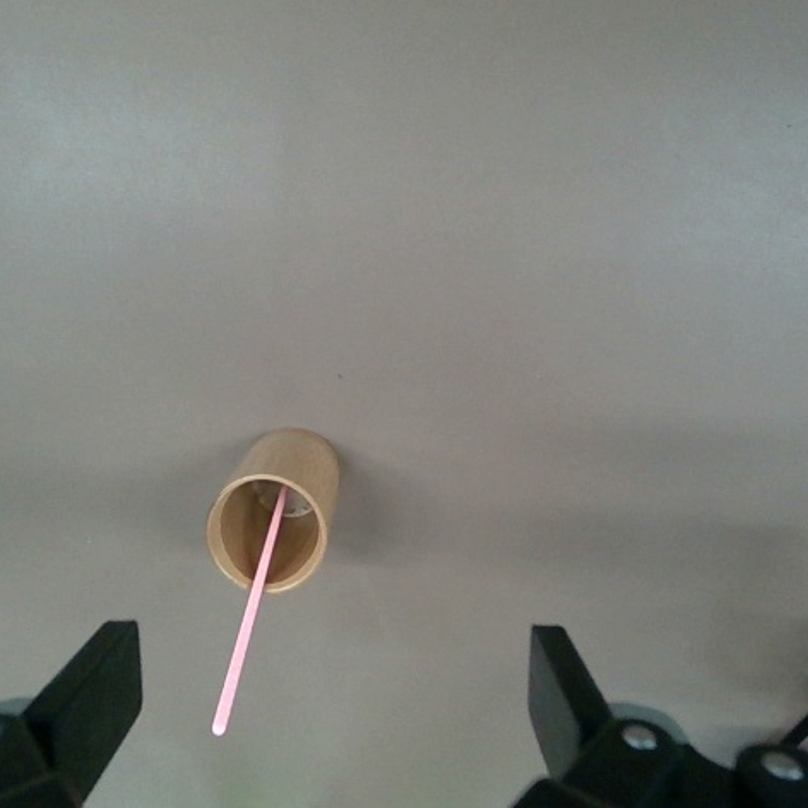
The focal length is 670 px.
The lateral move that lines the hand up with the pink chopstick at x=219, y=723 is eight centimetres left.
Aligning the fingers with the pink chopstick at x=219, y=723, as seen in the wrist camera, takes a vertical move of fourteen centimetres down.
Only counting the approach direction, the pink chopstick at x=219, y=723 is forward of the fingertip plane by nineteen centimetres.
